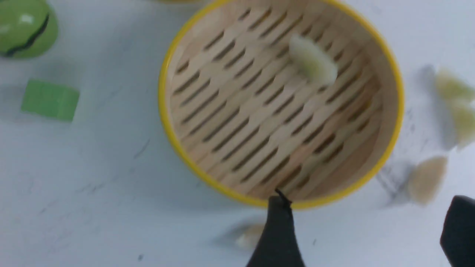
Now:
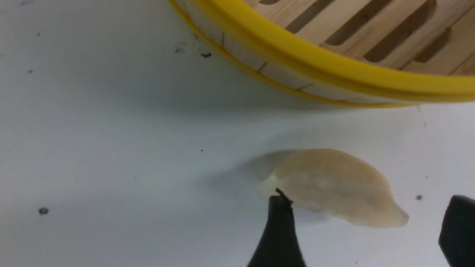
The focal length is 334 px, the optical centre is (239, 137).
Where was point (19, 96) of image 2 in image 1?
[122, 228]
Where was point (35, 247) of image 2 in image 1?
out of view
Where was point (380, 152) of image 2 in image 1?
hidden
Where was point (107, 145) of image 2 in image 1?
[161, 248]
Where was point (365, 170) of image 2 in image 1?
hidden
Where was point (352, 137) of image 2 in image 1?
hidden
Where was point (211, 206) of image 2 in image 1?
out of view
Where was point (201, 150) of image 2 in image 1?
[204, 247]
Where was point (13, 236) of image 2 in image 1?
out of view
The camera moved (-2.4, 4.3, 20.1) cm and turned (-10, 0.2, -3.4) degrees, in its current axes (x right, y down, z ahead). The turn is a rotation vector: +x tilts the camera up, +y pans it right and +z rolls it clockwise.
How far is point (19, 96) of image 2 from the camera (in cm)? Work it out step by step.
Same point in image 1: (122, 228)
Lens distortion: small
Corrected for the turn = (122, 228) rotated by (10, -0.2, 3.4) degrees = (121, 161)
Shift in x = 121 - 19 = 102 px
Pixels from centre = 121 - 239 = -118 px
Depth = (focal length × move right - pixels from centre × move ahead) / shift = (334 × (-2.4) - (-118) × 20.1) / 102 = (-801.6 - (-2371.8)) / 102 = 1570.2 / 102 = 15.4 cm
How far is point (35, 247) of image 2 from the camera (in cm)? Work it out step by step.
Same point in image 1: out of view, so can't triangulate
Depth by eye ≈ 15.7 cm
